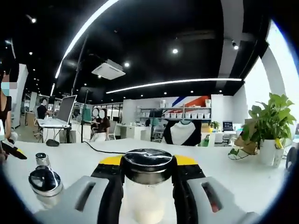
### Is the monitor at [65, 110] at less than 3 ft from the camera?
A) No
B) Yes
B

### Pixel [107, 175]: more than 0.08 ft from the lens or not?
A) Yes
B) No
A

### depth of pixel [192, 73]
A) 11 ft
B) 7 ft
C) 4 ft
A

